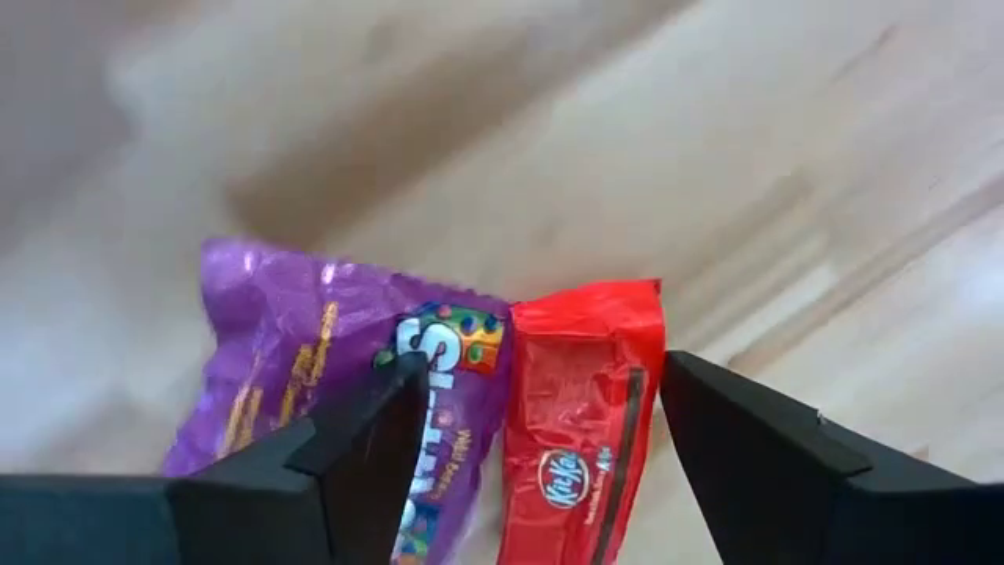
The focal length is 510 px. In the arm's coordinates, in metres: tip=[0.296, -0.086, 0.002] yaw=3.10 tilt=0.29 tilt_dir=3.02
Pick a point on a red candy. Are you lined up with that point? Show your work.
Red candy: pixel (579, 424)
Going straight down, the gripper lands at: (552, 375)
Gap right in the picture ≈ 0.003 m
Gap up in the picture ≈ -0.007 m
Picture right, in the arm's axes = (cos(yaw), sin(yaw)) = (cos(3.10), sin(3.10)) = (-0.999, 0.042)
Picture up, in the arm's axes = (-sin(yaw), cos(yaw)) = (-0.042, -0.999)
Move = gap right × picture right + gap up × picture up = 0.003 × (-0.999, 0.042) + (-0.007) × (-0.042, -0.999) = (-0.003, 0.007) m
New position = tip + move = (0.296, -0.086) + (-0.003, 0.007) = (0.293, -0.079) m
Distance to move = √((-0.003)² + 0.007²) = 0.008 m
Lined up (within 0.02 m)? 0.008 < 0.02, so yes
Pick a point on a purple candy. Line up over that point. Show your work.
Purple candy: pixel (306, 385)
Going straight down, the gripper lands at: (552, 375)
Gap right in the picture ≈ -0.050 m
Gap up in the picture ≈ 0.004 m
Picture right, in the arm's axes = (cos(yaw), sin(yaw)) = (cos(3.10), sin(3.10)) = (-0.999, 0.042)
Picture up, in the arm's axes = (-sin(yaw), cos(yaw)) = (-0.042, -0.999)
Move = gap right × picture right + gap up × picture up = -0.050 × (-0.999, 0.042) + 0.004 × (-0.042, -0.999) = (0.050, -0.006) m
New position = tip + move = (0.296, -0.086) + (0.050, -0.006) = (0.346, -0.092) m
Distance to move = √(0.050² + (-0.006)²) = 0.050 m
Lined up before the move (within 0.02 m)? 0.050 ≥ 0.02, so no
